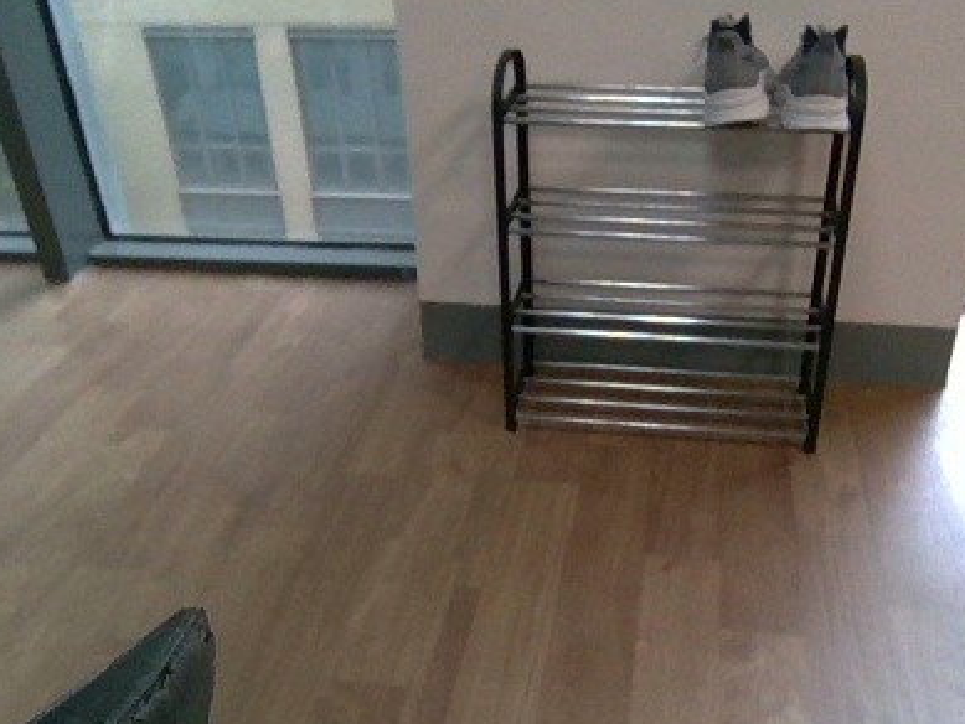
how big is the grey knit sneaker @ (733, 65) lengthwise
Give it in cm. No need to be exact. 13
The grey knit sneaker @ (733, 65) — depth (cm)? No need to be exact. 130
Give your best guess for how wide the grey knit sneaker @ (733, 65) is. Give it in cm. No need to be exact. 8
